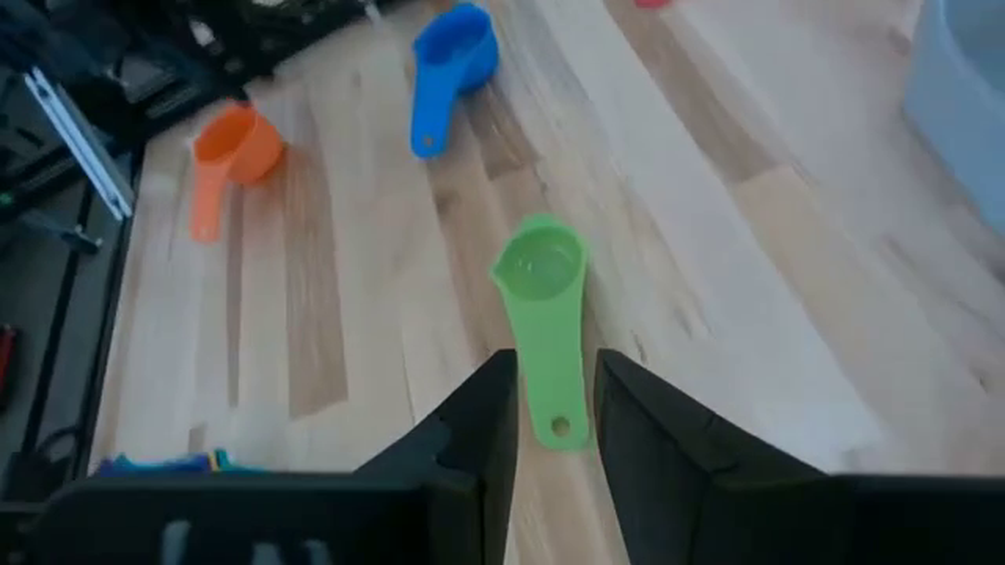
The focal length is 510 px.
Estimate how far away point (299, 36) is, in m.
0.524
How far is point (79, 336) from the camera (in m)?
0.452
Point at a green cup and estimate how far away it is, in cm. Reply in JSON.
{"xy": [539, 269], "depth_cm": 30.6}
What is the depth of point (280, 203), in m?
0.437
